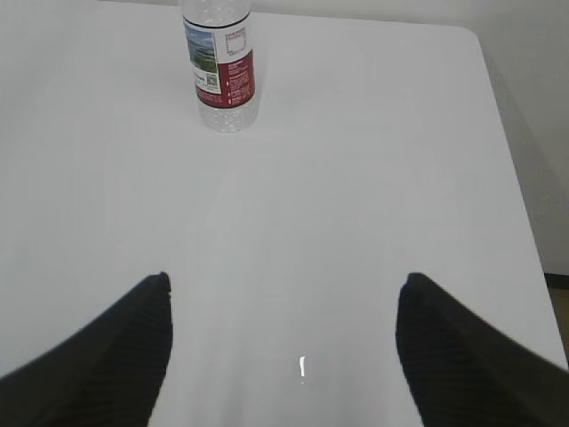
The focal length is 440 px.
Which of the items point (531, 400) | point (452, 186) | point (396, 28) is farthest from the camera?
point (396, 28)

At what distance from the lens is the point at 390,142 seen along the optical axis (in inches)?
18.47

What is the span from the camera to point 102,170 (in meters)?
0.439

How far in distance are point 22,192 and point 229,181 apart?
0.645ft

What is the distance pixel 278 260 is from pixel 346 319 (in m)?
0.076

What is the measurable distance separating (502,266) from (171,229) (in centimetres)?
29.5

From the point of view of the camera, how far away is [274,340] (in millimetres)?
339

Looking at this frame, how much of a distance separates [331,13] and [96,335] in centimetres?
63.0

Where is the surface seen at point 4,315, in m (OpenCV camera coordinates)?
(-0.223, 0.093, 0.348)

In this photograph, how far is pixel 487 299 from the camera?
14.27 inches

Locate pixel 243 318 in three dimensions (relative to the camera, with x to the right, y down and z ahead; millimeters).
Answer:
(-35, 97, 349)

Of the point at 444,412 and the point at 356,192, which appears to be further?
the point at 356,192

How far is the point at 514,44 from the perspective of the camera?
604 mm

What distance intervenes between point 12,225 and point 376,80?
0.417 meters

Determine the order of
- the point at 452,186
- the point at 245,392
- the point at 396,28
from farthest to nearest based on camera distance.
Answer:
the point at 396,28
the point at 452,186
the point at 245,392

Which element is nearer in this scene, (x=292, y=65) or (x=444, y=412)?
(x=444, y=412)

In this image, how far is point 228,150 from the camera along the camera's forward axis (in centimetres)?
46.0

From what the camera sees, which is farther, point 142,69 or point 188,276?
point 142,69

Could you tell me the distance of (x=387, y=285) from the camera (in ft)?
1.210

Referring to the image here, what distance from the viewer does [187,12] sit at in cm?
37.9

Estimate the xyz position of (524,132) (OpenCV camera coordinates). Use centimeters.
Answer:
(38.0, -10.3, 70.3)

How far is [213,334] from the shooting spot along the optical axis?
341 mm

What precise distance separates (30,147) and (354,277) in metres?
0.355
